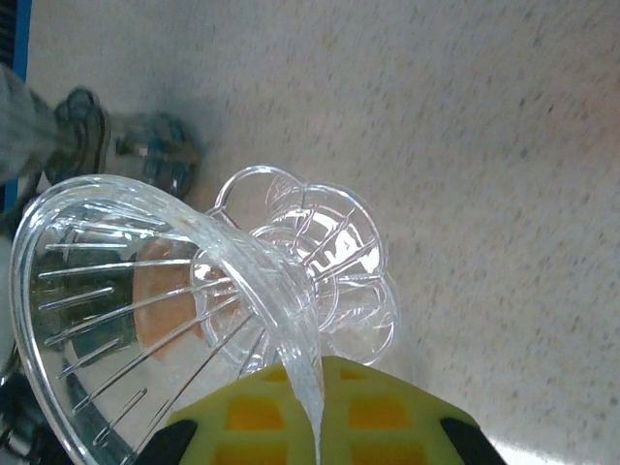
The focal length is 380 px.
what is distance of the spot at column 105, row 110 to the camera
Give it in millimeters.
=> Maybe 299 millimeters.
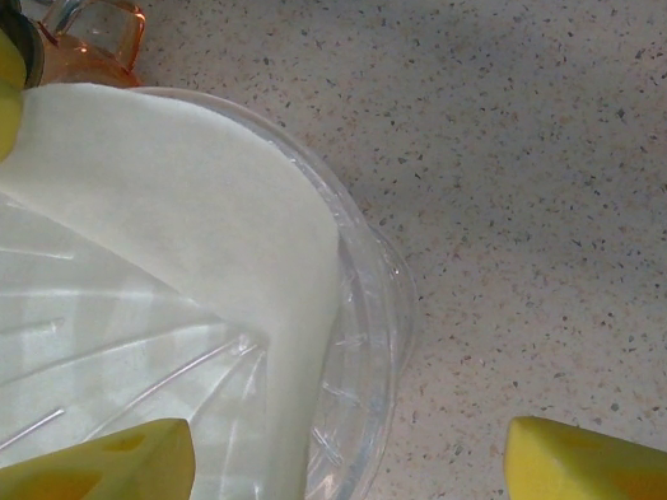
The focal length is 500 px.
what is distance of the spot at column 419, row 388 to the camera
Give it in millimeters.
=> Maybe 252 millimeters.
